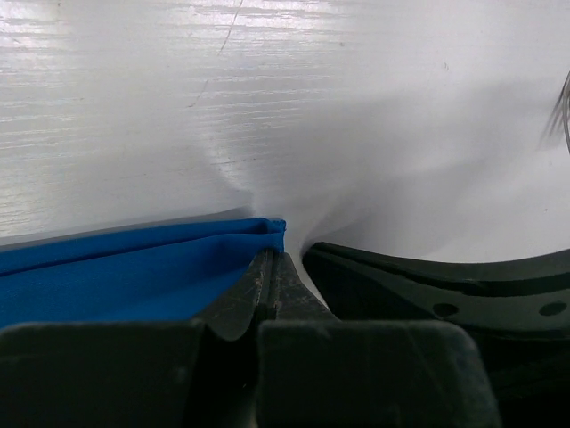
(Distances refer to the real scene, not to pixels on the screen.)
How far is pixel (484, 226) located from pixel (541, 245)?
9.6 cm
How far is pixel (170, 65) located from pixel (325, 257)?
10.8 cm
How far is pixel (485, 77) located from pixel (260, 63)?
13.1 cm
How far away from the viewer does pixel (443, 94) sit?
18.2 cm
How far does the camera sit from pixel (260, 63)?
13.8 cm
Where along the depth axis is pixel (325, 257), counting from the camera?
17.4 cm
